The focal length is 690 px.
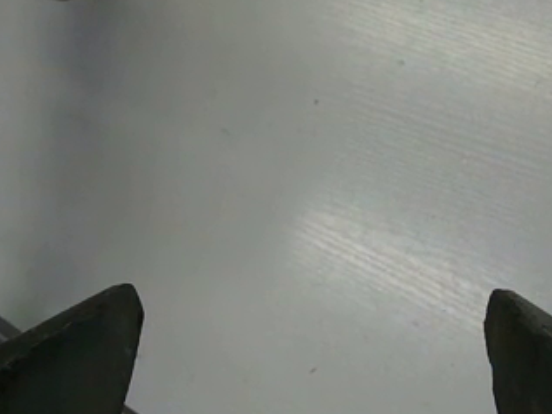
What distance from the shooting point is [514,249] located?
1.245 feet

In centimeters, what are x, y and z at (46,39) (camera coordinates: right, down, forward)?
(-19.4, -14.2, 59.8)

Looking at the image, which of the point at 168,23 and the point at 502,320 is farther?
the point at 168,23

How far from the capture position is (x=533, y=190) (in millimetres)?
372

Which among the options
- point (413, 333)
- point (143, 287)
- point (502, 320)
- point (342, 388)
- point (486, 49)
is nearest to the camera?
point (502, 320)

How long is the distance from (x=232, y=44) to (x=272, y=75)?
0.138 ft

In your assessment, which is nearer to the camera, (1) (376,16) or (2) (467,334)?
(2) (467,334)

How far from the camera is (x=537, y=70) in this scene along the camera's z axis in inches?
14.53

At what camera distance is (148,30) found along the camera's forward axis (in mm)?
532

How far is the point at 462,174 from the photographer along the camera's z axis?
0.40 m

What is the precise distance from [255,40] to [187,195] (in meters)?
0.12

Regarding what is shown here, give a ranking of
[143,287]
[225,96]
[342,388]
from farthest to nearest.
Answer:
[143,287], [225,96], [342,388]

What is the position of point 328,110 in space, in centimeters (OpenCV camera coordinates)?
(3.4, -6.3, 44.5)

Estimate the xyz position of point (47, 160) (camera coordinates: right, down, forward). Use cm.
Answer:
(-19.4, -3.9, 60.3)

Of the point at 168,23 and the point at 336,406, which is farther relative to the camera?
the point at 168,23

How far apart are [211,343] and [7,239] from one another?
0.24 metres

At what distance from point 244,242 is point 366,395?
13.6 cm

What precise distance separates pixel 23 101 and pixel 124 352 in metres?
0.53

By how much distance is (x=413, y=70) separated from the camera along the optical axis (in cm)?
41.1

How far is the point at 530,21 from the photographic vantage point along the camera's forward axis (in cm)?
37.0

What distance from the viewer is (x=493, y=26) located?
382 millimetres

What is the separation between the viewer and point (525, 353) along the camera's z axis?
113mm

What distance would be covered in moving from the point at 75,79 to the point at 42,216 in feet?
0.40
